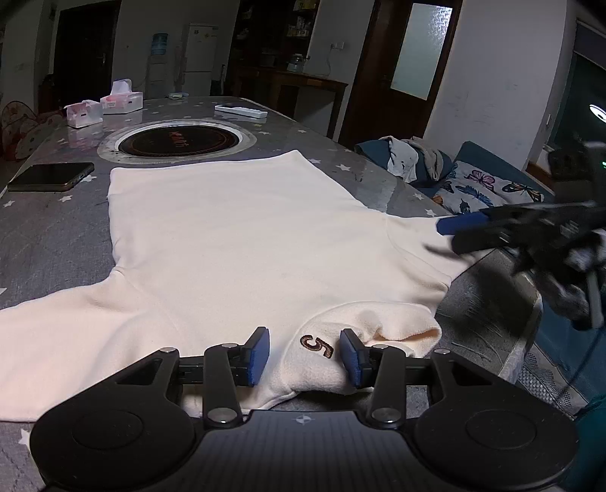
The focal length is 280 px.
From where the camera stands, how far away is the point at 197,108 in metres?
0.703

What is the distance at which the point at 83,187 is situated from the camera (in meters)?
0.273

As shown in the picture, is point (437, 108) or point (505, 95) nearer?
point (505, 95)

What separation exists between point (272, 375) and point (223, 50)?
5149 mm

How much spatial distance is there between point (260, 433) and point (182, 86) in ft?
15.687

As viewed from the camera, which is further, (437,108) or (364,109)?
(364,109)

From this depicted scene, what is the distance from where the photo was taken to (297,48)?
2.672 metres

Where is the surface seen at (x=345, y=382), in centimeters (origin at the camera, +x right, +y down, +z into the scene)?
(2.0, 5.8, 13.0)

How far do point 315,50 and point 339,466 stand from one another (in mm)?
3320

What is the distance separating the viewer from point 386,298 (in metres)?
0.219

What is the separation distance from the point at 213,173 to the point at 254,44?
459.1 cm

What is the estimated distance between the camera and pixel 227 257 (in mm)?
221

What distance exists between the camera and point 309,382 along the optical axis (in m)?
0.133

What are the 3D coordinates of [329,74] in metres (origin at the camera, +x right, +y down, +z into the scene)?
(0.250, -1.929, 2.347)

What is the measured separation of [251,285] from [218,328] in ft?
0.150

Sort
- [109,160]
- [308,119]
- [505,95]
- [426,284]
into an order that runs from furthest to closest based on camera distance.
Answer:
[308,119], [505,95], [109,160], [426,284]

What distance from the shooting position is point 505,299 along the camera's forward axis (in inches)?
10.67

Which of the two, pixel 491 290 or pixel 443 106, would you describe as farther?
pixel 443 106

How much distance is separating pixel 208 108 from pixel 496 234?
82.8cm

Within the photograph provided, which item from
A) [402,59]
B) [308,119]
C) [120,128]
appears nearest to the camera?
[120,128]

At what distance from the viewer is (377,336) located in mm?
175

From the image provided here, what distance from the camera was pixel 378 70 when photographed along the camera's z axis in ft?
6.869

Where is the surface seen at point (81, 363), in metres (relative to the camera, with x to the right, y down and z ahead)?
(-0.133, 0.058, 0.121)
